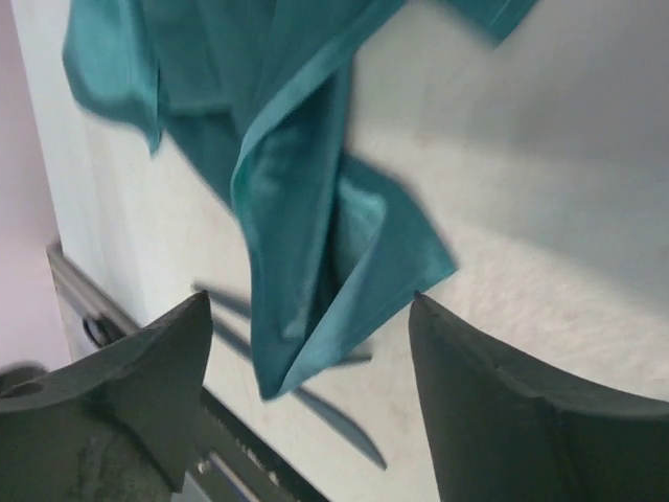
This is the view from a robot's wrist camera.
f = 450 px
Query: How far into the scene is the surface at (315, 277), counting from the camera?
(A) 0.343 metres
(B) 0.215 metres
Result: B
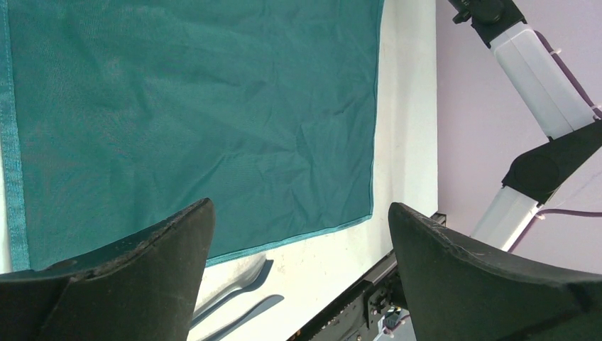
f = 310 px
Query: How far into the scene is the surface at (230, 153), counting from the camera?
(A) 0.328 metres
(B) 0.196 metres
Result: A
